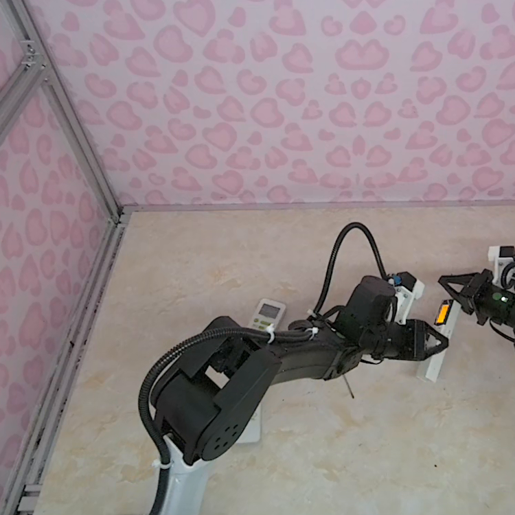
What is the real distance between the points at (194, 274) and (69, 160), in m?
0.353
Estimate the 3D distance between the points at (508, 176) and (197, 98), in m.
0.722
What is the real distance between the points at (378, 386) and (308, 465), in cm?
18.4
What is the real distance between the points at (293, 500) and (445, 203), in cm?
75.2
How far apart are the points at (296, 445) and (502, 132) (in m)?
0.768
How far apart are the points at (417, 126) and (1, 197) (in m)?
0.799
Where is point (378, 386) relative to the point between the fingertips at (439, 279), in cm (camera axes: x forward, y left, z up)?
-4.8, 12.1, -19.2
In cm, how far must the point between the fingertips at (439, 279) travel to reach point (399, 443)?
30.9
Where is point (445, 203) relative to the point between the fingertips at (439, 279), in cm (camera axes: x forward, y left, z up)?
26.9, -7.3, 16.9
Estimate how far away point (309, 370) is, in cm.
67.4
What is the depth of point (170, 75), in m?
1.002
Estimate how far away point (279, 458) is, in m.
0.858
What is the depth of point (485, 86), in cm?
103.3
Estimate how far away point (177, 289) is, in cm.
108.1
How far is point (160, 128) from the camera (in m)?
1.088
